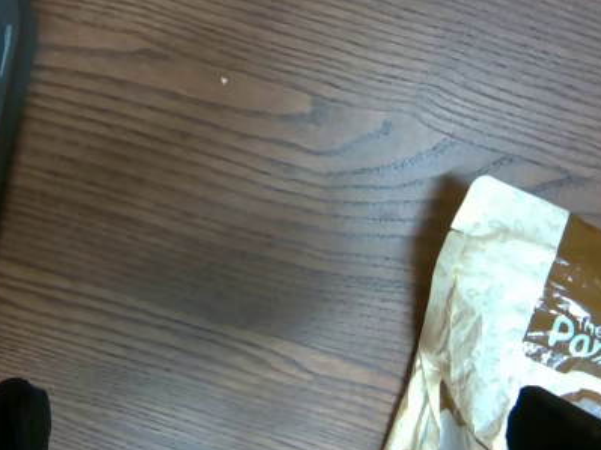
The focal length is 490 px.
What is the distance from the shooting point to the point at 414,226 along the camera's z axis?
9.82 inches

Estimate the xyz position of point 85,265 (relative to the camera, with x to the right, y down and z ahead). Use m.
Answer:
(-0.111, 0.021, 0.245)

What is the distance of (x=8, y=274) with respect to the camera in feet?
0.798

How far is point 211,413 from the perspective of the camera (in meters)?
0.258

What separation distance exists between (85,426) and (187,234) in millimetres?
121

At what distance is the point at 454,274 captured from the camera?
0.712 feet

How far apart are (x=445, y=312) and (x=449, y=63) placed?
0.118 meters

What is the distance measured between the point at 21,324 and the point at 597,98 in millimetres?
311

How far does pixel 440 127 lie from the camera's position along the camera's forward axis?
9.59 inches

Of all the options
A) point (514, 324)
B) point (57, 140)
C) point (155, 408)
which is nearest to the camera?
point (514, 324)

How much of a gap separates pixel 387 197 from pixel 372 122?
0.038 m

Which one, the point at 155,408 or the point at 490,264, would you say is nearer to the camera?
the point at 490,264

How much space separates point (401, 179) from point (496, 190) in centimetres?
4.5

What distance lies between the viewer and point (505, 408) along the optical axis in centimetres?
21.2

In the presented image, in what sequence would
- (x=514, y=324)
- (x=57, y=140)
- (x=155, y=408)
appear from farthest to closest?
(x=155, y=408) → (x=57, y=140) → (x=514, y=324)

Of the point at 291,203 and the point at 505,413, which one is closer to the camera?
the point at 505,413

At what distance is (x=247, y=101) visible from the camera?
23.8 centimetres

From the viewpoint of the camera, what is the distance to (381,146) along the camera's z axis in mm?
244

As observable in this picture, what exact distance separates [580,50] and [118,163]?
23.0 cm

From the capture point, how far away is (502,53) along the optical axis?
24.0 cm

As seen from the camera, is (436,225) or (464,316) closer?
(464,316)

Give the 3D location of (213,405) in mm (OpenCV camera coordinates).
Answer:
(-47, 97, 257)

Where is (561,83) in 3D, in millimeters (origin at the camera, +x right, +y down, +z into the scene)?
(125, -68, 243)
